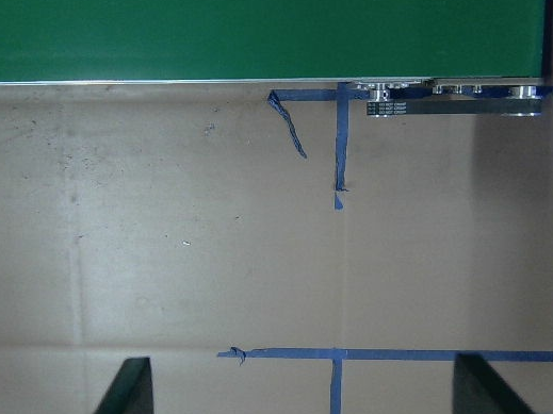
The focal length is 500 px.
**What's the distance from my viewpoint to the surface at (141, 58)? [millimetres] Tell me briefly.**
From where the picture was taken, the surface at (141, 58) is about 357 millimetres away.

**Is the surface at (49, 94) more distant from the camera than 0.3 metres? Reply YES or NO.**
YES

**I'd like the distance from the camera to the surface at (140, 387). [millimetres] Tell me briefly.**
The surface at (140, 387) is at a depth of 134 millimetres.

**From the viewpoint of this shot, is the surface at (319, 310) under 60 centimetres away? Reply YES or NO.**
YES

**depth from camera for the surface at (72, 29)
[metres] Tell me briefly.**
The distance from the camera to the surface at (72, 29) is 0.354 metres.

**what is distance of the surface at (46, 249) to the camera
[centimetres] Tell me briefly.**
Relative to the camera, the surface at (46, 249) sits at a depth of 45.6 centimetres.

